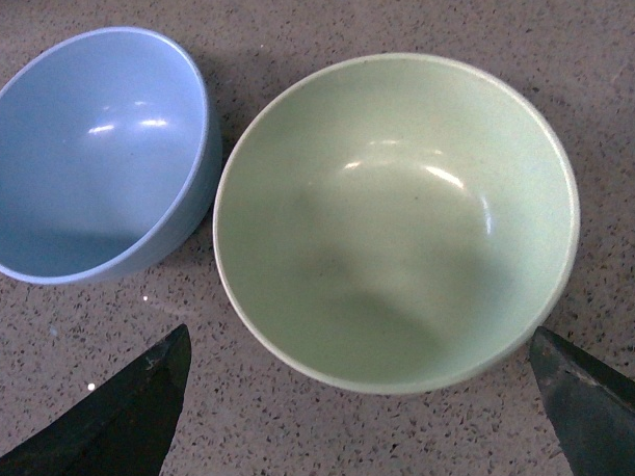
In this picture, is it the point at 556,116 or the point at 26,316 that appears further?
the point at 26,316

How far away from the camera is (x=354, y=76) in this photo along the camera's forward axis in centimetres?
17.7

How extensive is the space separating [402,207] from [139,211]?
0.499ft

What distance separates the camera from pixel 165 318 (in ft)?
0.727

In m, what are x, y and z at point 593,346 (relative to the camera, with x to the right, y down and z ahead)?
(0.118, 0.046, 0.174)

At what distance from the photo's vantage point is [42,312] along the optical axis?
24.1 cm

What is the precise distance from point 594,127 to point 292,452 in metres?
0.213

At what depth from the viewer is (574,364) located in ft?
0.274

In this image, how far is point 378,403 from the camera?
0.186 metres

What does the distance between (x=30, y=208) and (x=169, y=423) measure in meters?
0.193

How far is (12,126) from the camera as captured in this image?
0.224 m

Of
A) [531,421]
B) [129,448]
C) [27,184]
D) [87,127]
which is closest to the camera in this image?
[129,448]

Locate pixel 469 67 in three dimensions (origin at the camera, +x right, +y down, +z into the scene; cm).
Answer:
(5.9, -6.6, 16.1)

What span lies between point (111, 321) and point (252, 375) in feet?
0.292

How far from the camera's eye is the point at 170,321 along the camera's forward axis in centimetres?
22.1

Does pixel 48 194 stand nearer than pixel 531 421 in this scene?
No

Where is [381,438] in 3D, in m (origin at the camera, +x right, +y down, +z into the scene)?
(0.029, 0.089, 0.181)

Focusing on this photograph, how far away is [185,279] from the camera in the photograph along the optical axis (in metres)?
0.227

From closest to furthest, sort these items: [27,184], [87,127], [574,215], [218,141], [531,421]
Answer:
[574,215], [531,421], [218,141], [27,184], [87,127]

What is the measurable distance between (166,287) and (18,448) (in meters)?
0.171

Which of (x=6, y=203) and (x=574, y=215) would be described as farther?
(x=6, y=203)

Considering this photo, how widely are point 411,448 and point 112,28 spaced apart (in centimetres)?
25.2

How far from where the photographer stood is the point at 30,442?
62 mm
